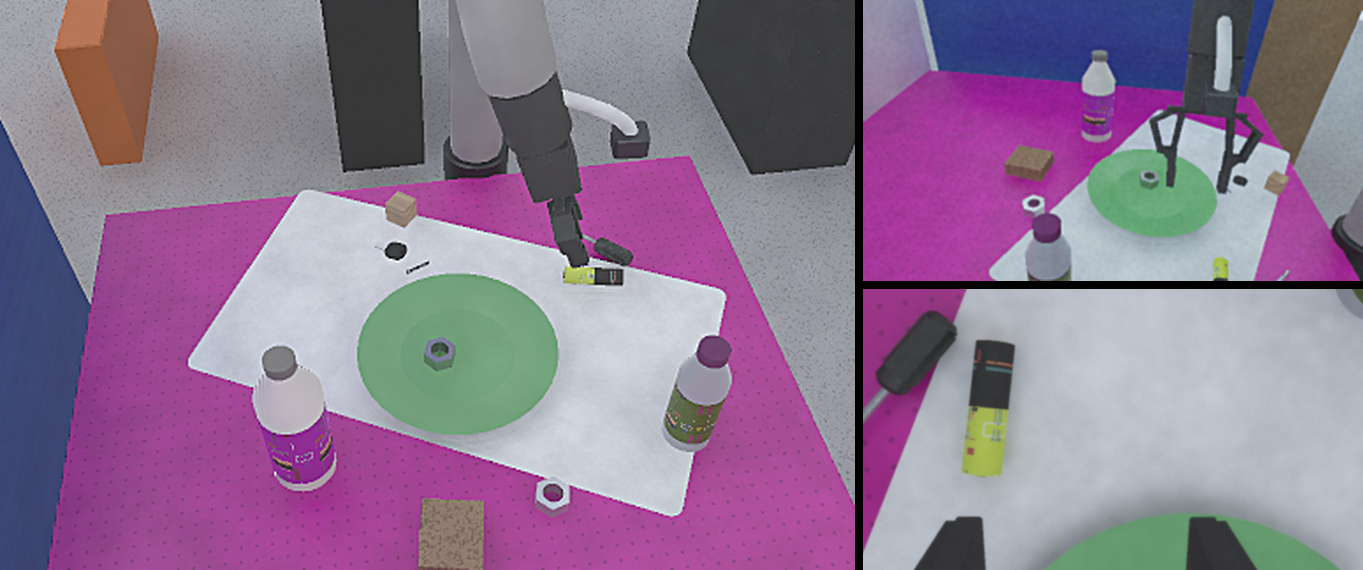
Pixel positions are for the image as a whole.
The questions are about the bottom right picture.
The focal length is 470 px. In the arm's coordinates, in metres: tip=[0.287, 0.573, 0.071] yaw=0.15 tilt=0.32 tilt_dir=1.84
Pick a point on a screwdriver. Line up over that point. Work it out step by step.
Screwdriver: pixel (900, 371)
Where the gripper would land: (1095, 478)
Gap right in the image ~ -0.101 m
Gap up in the image ~ 0.057 m
Image right, in the arm's axes = (cos(yaw), sin(yaw)) = (cos(0.15), sin(0.15)) = (0.989, 0.149)
Image up, in the arm's axes = (-sin(yaw), cos(yaw)) = (-0.149, 0.989)
Move = gap right * image right + gap up * image up = -0.101 * (0.989, 0.149) + 0.057 * (-0.149, 0.989) = (-0.108, 0.041) m
New position = tip + move = (0.287, 0.573) + (-0.108, 0.041) = (0.179, 0.614) m
Length of the move = sqrt((-0.108)**2 + 0.041**2) = 0.116 m
Lined up already (within 0.02 m)? 0.116 >= 0.02, so no
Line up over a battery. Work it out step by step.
Battery: pixel (988, 408)
Where the gripper would land: (1095, 478)
Gap right in the image ~ -0.054 m
Gap up in the image ~ 0.038 m
Image right, in the arm's axes = (cos(yaw), sin(yaw)) = (cos(0.15), sin(0.15)) = (0.989, 0.149)
Image up, in the arm's axes = (-sin(yaw), cos(yaw)) = (-0.149, 0.989)
Move = gap right * image right + gap up * image up = -0.054 * (0.989, 0.149) + 0.038 * (-0.149, 0.989) = (-0.059, 0.030) m
New position = tip + move = (0.287, 0.573) + (-0.059, 0.030) = (0.228, 0.603) m
Length of the move = sqrt((-0.059)**2 + 0.030**2) = 0.066 m
Lined up already (within 0.02 m)? 0.066 >= 0.02, so no
